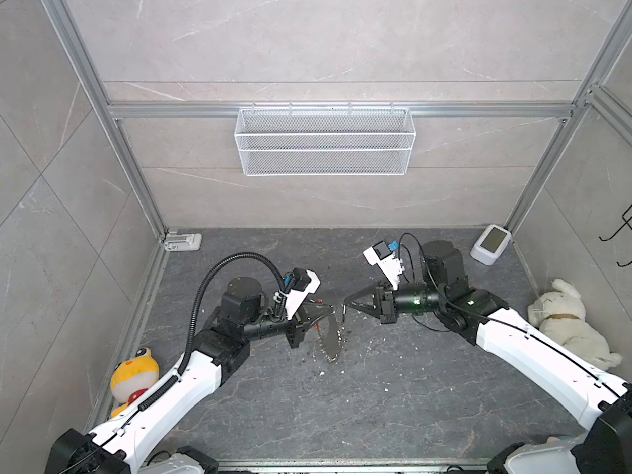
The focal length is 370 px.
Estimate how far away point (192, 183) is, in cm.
112.4
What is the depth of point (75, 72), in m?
0.845
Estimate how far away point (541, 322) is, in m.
0.955
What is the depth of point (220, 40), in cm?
82.0
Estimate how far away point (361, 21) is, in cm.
80.0
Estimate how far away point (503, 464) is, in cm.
64.6
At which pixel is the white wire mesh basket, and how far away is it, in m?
(284, 145), 0.904 m
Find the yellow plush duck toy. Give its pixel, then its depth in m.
(131, 376), 0.831 m
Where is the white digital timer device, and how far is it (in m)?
(487, 249), 1.125 m
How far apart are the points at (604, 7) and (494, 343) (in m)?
0.791
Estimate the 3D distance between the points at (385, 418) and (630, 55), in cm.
99.0
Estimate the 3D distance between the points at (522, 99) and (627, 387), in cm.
76.6
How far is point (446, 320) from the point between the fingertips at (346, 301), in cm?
20.0
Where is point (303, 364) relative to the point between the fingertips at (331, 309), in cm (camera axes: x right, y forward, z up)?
-6.3, 19.1, -16.7
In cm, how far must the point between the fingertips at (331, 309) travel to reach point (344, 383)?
26.1
